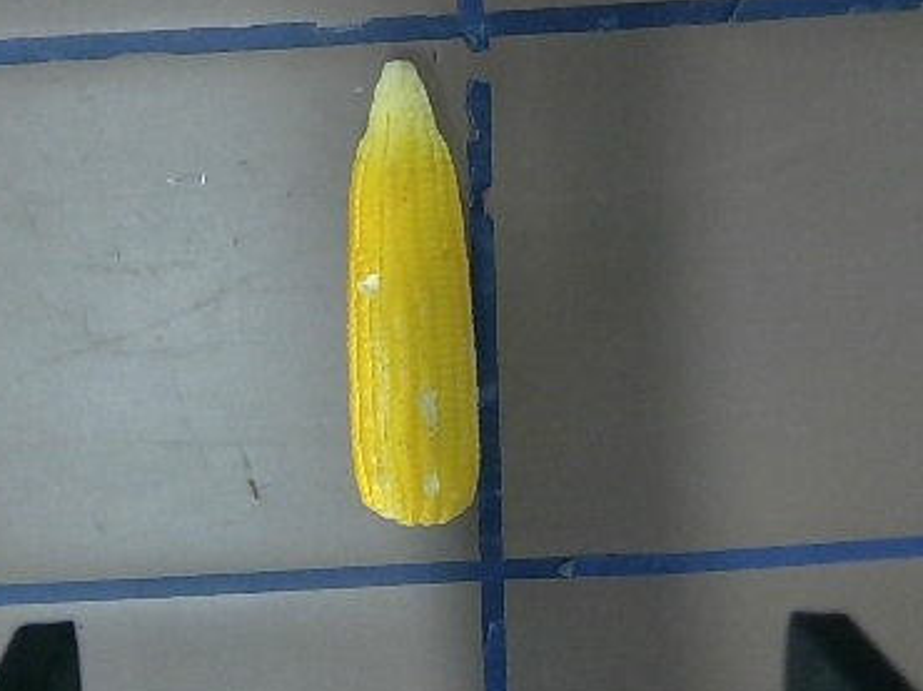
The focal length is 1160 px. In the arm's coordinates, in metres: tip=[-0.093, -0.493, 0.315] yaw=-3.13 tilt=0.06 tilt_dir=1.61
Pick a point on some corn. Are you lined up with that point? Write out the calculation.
Corn: pixel (415, 305)
Going straight down, the gripper lands at: (370, 259)
Gap right in the image ~ 0.017 m
Gap up in the image ~ -0.017 m
Image right, in the arm's axes = (cos(yaw), sin(yaw)) = (cos(-3.13), sin(-3.13)) = (-1.000, -0.012)
Image up, in the arm's axes = (-sin(yaw), cos(yaw)) = (0.012, -1.000)
Move = gap right * image right + gap up * image up = 0.017 * (-1.000, -0.012) + (-0.017) * (0.012, -1.000) = (-0.017, 0.017) m
Target = tip + move = (-0.093, -0.493) + (-0.017, 0.017) = (-0.110, -0.476) m
Length of the move = sqrt((-0.017)**2 + 0.017**2) = 0.024 m
Lined up (within 0.02 m)? 0.024 >= 0.02, so no
